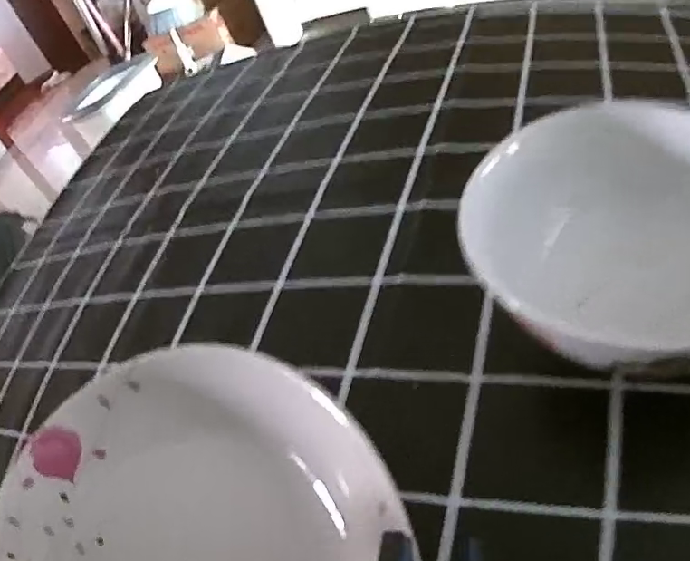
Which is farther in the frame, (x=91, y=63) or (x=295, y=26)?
(x=91, y=63)

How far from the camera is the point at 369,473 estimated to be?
125 millimetres

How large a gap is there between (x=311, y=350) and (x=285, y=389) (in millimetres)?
85

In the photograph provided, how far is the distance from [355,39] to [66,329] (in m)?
0.322

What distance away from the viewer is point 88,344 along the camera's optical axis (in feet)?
0.991

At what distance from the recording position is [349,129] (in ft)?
1.128

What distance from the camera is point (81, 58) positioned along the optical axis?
3.037 m

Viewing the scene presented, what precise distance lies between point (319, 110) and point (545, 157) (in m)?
0.219

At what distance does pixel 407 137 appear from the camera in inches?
12.37

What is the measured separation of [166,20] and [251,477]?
1.664 meters

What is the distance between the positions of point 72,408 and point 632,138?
0.228 meters

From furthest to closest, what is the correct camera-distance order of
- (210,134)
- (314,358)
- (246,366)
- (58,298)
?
(210,134)
(58,298)
(314,358)
(246,366)

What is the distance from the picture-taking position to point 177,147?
0.427 m

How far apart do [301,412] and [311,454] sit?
12 mm

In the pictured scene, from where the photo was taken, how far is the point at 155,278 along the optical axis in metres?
0.314

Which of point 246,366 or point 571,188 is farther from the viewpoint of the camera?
point 571,188

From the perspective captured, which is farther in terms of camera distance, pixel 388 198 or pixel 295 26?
pixel 295 26

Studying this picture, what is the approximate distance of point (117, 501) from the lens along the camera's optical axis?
0.571 feet

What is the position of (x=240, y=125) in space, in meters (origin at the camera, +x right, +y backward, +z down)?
(-0.081, -0.407, -0.120)

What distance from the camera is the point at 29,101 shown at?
3248 millimetres

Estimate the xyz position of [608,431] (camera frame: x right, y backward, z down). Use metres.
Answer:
(0.087, -0.162, 0.048)

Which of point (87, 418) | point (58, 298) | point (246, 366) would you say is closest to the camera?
point (246, 366)

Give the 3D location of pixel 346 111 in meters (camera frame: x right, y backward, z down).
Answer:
(-0.002, -0.361, -0.114)
